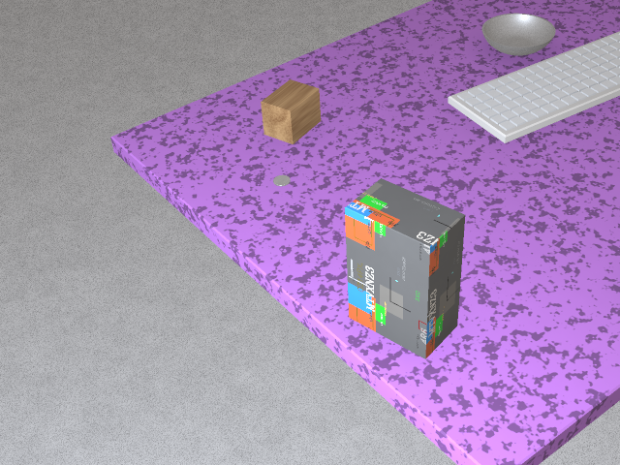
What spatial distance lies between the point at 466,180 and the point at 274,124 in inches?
11.22

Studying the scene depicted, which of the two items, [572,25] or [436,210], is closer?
[436,210]

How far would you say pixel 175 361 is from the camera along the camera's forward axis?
2204 mm

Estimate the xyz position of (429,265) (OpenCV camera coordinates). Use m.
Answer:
(0.116, 0.032, 0.864)

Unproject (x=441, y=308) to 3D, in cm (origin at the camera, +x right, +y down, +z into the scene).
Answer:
(13.7, 7.9, 92.9)

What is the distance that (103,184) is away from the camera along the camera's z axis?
2.791m

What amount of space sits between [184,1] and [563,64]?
8.725 ft

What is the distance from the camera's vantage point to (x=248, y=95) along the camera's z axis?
1.384 meters

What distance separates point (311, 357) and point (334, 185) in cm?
106.1

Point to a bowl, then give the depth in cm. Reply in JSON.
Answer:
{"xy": [518, 33], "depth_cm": 147.3}

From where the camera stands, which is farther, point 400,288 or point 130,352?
point 130,352

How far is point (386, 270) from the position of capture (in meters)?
0.913

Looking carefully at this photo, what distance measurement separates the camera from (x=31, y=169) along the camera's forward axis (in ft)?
9.442

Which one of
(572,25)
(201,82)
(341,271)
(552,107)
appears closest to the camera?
(341,271)

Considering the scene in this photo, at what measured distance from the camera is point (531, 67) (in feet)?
4.488

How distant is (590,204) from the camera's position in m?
1.133

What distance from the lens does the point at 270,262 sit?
1084 millimetres

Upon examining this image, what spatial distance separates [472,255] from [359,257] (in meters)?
0.202
